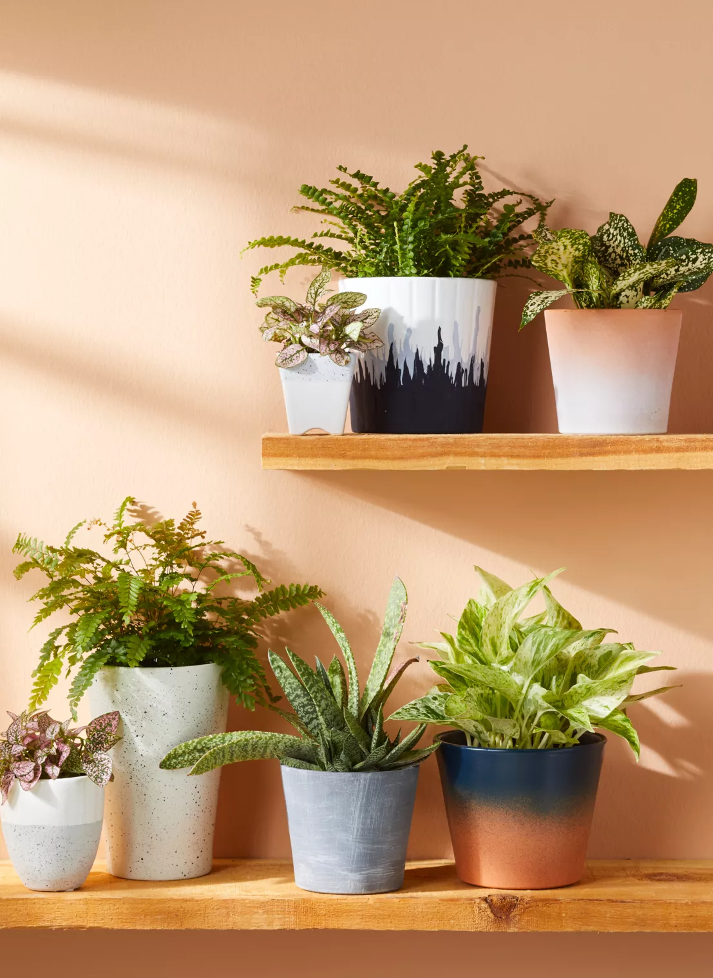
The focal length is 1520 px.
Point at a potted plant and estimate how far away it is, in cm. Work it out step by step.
Pixel: (156, 667)
Edges: (129, 497), (170, 878)
Span in pixels = sqrt((170 - 129)^2 + (878 - 497)^2) = 383 px
Physical span ≈ 38.6 cm
Depth = focal length * physical span / span in pixels = 1520 * 38.6 / 383 = 153.2 cm
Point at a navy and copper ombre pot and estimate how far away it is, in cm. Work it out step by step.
Pixel: (520, 811)
Edges: (447, 807), (592, 815)
Span in pixels = sqrt((592 - 447)^2 + (815 - 807)^2) = 145 px
Physical span ≈ 14.0 cm
Depth = focal length * physical span / span in pixels = 1520 * 14.0 / 145 = 146.8 cm
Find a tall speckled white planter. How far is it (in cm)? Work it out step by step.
Pixel: (148, 791)
Edges: (160, 877), (161, 670)
Span in pixels = sqrt((161 - 160)^2 + (877 - 670)^2) = 207 px
Physical span ≈ 20.7 cm
Depth = focal length * physical span / span in pixels = 1520 * 20.7 / 207 = 152.0 cm
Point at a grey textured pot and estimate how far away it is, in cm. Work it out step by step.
Pixel: (349, 827)
Edges: (292, 852), (415, 800)
Span in pixels = sqrt((415 - 292)^2 + (852 - 800)^2) = 134 px
Physical span ≈ 12.8 cm
Depth = focal length * physical span / span in pixels = 1520 * 12.8 / 134 = 145.2 cm
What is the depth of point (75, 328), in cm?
164.6
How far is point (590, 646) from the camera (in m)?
1.489
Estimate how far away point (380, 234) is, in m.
1.533
